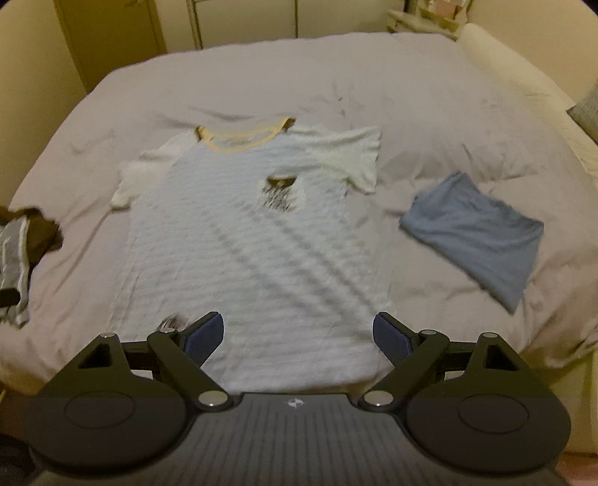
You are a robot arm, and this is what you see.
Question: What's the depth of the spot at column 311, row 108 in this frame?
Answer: Approximately 68.4 cm.

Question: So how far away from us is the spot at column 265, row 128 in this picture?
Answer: Somewhere near 64.0 cm.

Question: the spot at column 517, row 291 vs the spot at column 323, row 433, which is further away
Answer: The spot at column 517, row 291, I'd say.

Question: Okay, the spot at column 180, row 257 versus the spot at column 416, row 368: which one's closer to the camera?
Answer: It's the spot at column 416, row 368.

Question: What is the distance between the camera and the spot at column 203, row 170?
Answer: The depth is 58.5 cm.

